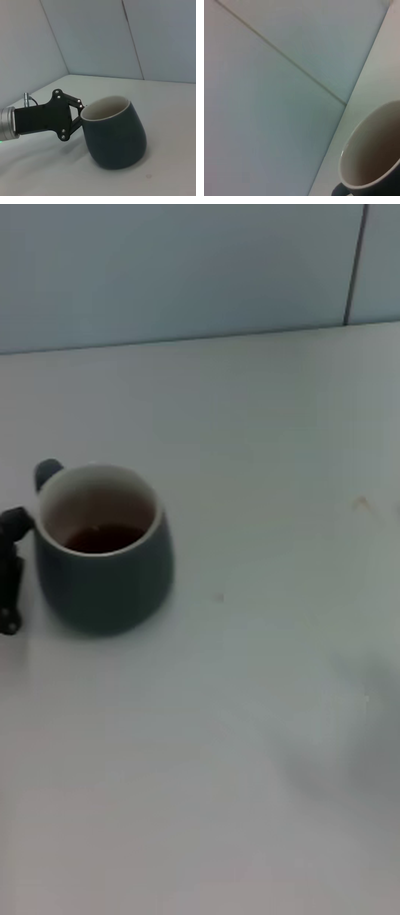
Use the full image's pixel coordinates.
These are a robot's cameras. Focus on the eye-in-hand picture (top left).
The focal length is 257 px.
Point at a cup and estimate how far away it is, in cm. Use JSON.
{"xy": [117, 134], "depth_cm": 37.4}
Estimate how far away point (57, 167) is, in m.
0.46
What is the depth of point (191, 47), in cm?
51.9
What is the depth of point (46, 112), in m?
0.43
